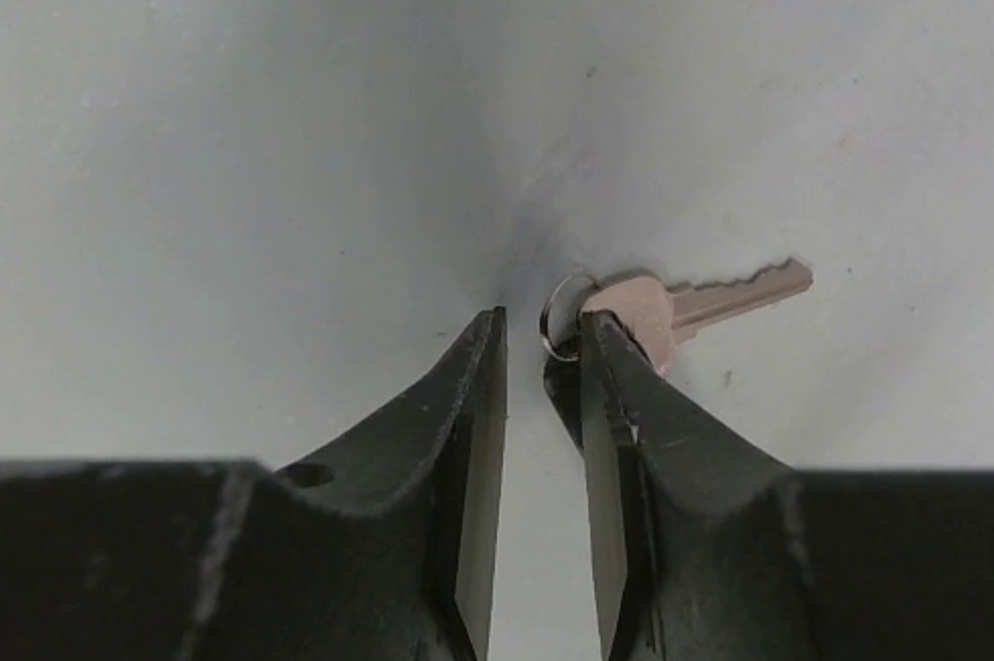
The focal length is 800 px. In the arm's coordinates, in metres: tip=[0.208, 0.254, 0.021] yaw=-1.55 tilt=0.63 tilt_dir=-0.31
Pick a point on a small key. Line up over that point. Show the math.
Small key: at (664, 317)
Going straight down, the gripper lands at: (526, 302)
Offset right in the image ~ 0.029 m
Offset up in the image ~ -0.005 m
Image right, in the arm's axes = (cos(yaw), sin(yaw)) = (cos(-1.55), sin(-1.55)) = (0.021, -1.000)
Image up, in the arm's axes = (-sin(yaw), cos(yaw)) = (1.000, 0.021)
Move = offset right * image right + offset up * image up = 0.029 * (0.021, -1.000) + (-0.005) * (1.000, 0.021) = (-0.004, -0.029) m
Target = tip + move = (0.208, 0.254) + (-0.004, -0.029) = (0.204, 0.225) m
Length of the move = sqrt((-0.004)**2 + (-0.029)**2) = 0.029 m
Lined up before the move (within 0.02 m)? 0.029 >= 0.02, so no
